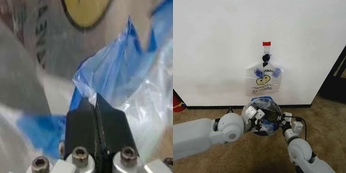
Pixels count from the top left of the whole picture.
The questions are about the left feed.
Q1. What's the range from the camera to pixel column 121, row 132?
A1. 10.6 cm.

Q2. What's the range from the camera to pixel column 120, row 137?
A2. 10.3 cm.

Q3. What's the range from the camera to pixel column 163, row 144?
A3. 45.3 cm.

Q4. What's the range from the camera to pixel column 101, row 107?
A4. 12.3 cm.

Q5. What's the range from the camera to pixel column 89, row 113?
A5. 12.1 cm.

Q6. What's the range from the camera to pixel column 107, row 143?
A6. 9.8 cm.

